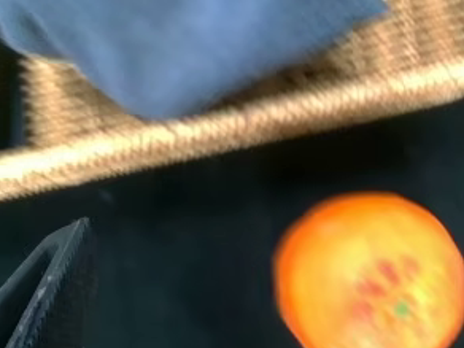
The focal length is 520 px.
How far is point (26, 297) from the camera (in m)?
0.095
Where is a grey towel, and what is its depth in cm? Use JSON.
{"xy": [175, 30], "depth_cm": 14.0}
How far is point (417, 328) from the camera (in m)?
0.172
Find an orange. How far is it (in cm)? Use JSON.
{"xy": [372, 290], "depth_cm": 16.8}
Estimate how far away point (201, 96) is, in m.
0.150
